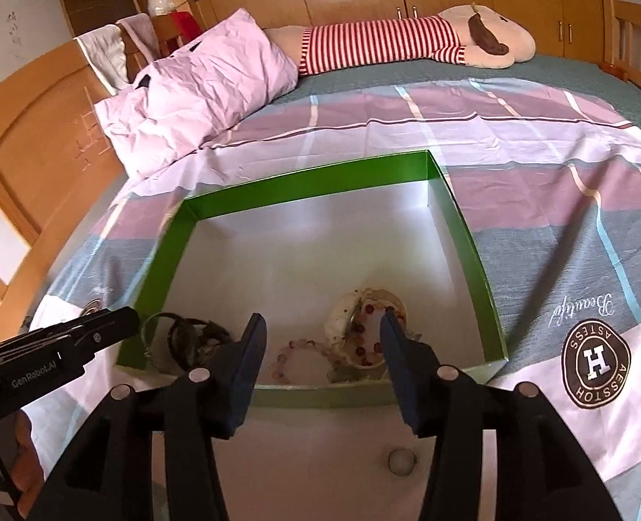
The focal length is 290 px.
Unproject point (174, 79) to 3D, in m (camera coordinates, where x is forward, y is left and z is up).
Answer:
(0.511, 0.349, 0.424)

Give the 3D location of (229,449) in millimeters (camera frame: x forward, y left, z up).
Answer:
(187, 74, -154)

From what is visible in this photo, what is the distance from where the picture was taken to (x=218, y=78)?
0.574 meters

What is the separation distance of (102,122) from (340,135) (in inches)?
24.39

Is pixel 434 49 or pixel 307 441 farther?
pixel 434 49

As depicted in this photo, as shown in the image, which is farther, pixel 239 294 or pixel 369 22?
pixel 369 22

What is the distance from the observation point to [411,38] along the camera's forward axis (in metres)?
0.667

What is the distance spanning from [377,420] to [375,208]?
0.210 m

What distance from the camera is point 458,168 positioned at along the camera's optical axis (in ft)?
1.080

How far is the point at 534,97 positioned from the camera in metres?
0.423

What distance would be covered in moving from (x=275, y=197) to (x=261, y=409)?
20.8 cm

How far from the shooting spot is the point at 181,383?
2.77 inches

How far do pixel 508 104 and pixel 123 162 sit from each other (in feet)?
2.867

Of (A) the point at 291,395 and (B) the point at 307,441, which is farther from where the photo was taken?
(B) the point at 307,441

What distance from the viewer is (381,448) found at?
166 millimetres

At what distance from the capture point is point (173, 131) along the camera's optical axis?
1.813 feet

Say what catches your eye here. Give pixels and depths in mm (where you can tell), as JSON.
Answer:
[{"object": "pink bead bracelet", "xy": [299, 353]}, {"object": "round brown logo", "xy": [596, 370]}, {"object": "striped plush toy", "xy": [403, 40], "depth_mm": 678}, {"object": "small ring", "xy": [401, 460]}]

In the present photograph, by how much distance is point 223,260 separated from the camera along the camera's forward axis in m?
0.326
